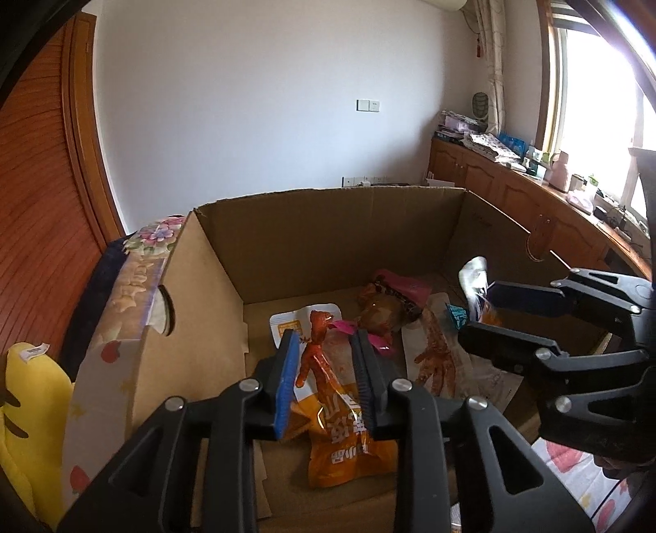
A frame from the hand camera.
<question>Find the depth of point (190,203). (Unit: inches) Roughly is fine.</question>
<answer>It's 63 inches away.</answer>
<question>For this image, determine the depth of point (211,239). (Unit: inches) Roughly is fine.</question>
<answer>8 inches or so.</answer>
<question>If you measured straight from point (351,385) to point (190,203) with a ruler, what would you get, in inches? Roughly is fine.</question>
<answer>Around 72 inches.</answer>
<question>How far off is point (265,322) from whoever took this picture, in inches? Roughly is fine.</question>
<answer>10 inches or so.</answer>
